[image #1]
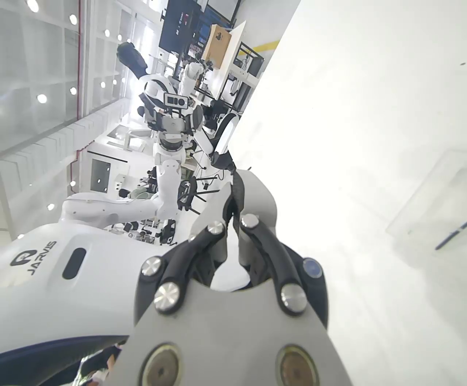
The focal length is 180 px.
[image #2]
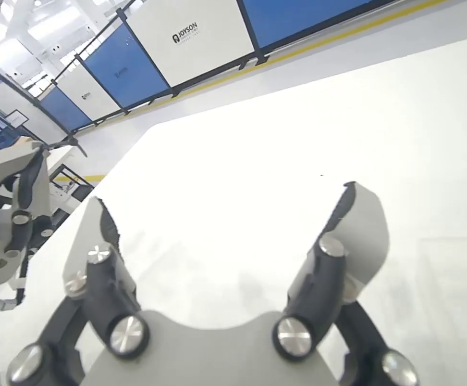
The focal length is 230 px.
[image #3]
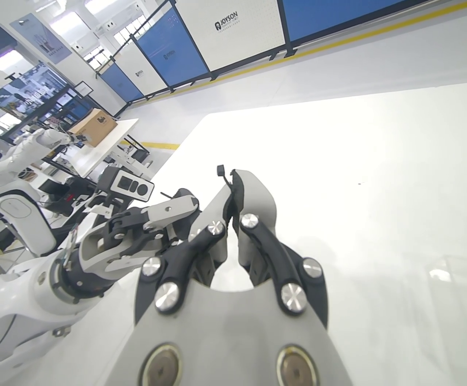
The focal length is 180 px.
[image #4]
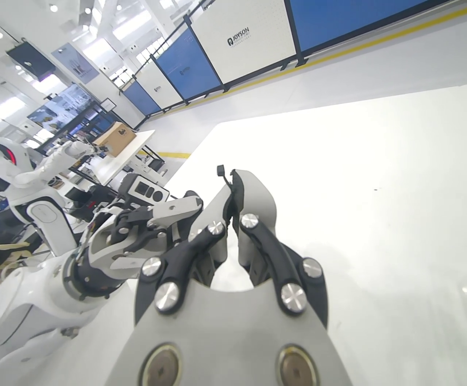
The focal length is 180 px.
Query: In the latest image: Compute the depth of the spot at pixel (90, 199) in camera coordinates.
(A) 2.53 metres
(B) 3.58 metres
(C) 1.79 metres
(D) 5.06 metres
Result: (A) 2.53 metres
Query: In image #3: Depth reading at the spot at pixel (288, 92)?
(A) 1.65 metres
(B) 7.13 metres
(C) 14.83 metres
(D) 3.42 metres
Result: (A) 1.65 metres
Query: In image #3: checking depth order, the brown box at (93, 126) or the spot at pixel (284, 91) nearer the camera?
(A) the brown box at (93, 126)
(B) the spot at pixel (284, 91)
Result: (A) the brown box at (93, 126)
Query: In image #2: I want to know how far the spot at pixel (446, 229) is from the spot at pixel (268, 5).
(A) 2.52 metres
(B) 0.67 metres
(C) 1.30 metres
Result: (A) 2.52 metres
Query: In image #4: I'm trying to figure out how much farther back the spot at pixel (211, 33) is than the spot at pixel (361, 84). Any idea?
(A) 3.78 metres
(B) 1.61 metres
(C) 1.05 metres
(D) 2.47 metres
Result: (C) 1.05 metres
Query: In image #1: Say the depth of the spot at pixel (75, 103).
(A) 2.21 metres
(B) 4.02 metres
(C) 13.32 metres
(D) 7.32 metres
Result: (B) 4.02 metres
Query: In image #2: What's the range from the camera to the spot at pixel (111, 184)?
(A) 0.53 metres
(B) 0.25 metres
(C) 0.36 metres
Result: (A) 0.53 metres
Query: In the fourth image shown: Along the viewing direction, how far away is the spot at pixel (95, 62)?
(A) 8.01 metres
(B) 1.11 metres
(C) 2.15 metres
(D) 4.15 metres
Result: (D) 4.15 metres
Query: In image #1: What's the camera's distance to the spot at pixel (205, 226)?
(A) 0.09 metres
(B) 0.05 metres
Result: (A) 0.09 metres
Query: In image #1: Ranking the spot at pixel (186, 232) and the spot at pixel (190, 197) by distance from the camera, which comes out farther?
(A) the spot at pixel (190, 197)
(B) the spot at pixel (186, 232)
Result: (B) the spot at pixel (186, 232)
